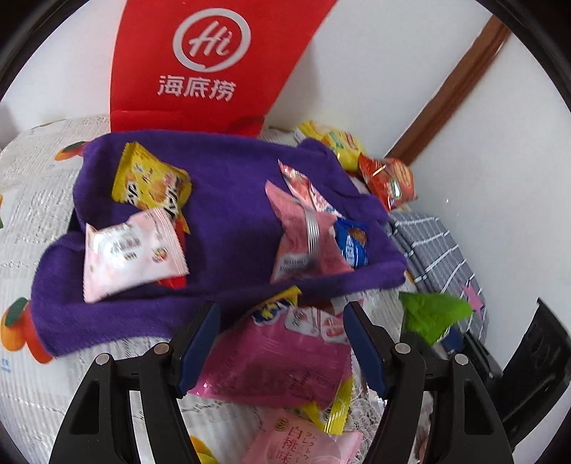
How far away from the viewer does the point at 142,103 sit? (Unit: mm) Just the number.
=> 184
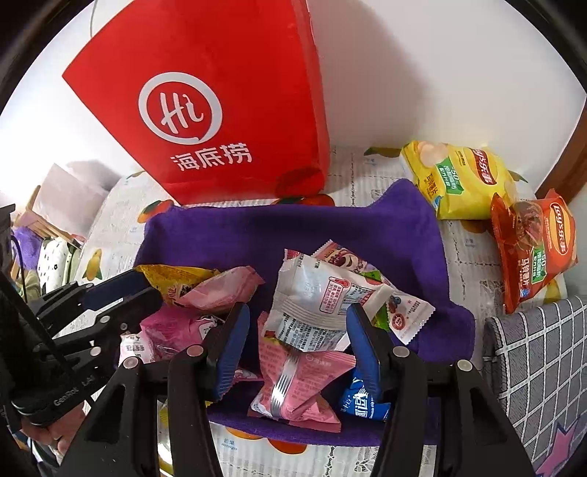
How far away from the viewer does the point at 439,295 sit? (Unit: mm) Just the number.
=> 158
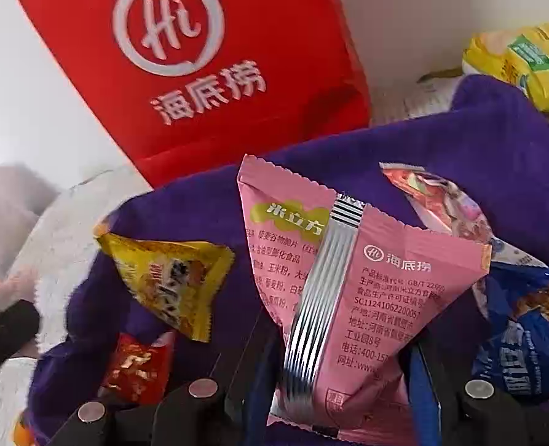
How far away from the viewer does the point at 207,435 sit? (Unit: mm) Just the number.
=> 68
